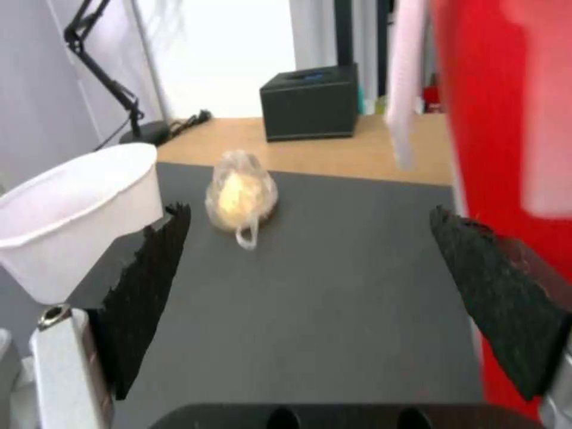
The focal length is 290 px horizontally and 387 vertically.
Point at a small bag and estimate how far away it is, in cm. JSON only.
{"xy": [241, 193], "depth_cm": 42.1}
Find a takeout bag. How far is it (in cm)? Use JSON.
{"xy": [507, 120], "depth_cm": 11.7}
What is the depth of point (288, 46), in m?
0.748
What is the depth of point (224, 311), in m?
0.334
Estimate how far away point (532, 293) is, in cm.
7.5
